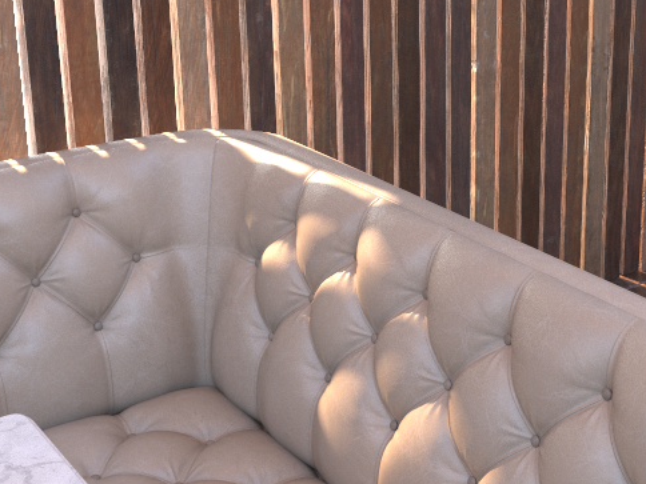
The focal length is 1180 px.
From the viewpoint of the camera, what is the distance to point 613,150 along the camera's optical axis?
392cm

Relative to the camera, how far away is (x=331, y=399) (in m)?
2.42

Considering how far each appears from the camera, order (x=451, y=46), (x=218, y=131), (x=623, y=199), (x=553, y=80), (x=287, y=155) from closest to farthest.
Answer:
(x=287, y=155) → (x=218, y=131) → (x=451, y=46) → (x=553, y=80) → (x=623, y=199)

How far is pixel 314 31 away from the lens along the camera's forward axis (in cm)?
316

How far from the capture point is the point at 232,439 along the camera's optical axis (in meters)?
2.62

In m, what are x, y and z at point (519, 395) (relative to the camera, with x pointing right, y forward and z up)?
(0.33, 1.99, -0.26)

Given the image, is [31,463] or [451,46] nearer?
[31,463]

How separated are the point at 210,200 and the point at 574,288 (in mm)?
1131

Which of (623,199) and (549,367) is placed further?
(623,199)

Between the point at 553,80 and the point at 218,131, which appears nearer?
the point at 218,131

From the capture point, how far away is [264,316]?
8.77 ft

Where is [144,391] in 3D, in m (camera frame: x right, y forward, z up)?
(-0.41, 2.82, -0.34)

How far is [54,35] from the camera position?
2.79m

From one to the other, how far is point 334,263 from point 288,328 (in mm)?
195

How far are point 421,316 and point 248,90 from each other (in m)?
1.10

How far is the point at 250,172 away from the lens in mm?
2769

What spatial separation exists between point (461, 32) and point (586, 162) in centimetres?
74

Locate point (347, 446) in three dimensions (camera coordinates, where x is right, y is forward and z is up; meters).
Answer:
(0.05, 2.37, -0.40)

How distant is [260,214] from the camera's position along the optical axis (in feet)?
8.81

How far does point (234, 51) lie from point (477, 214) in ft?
3.38

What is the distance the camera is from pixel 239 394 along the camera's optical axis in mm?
2763

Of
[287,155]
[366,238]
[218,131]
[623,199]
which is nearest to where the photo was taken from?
[366,238]

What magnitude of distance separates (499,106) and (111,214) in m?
1.38
